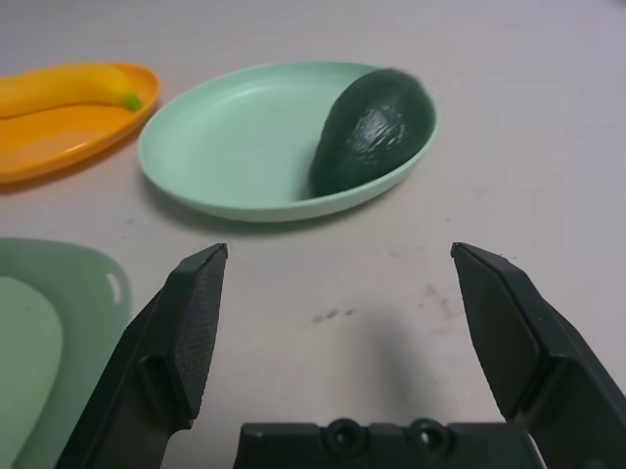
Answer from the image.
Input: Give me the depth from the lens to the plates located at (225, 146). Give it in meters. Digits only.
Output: 0.27
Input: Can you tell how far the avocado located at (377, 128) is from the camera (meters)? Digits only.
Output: 0.21
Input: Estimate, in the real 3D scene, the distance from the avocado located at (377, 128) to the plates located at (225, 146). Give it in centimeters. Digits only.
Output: 11
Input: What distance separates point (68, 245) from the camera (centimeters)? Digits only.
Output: 21
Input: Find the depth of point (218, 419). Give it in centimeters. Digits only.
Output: 14
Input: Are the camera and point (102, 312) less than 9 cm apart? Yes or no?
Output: No.
